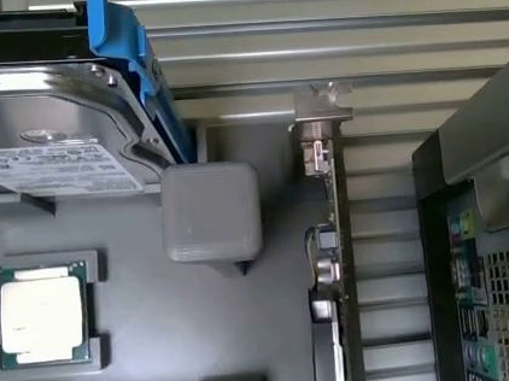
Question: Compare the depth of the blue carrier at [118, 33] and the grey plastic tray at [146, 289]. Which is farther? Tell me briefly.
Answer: the grey plastic tray

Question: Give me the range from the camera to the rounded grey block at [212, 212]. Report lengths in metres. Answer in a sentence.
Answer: The depth is 0.136 m.

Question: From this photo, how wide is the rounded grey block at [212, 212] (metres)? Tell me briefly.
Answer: Around 0.028 m, I'd say.

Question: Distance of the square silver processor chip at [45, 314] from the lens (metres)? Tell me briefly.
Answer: Somewhere near 0.251 m.

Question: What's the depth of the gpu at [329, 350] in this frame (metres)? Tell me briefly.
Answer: Close to 0.194 m.

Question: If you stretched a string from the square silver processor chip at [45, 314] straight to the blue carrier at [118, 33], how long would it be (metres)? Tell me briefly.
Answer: Approximately 0.177 m.

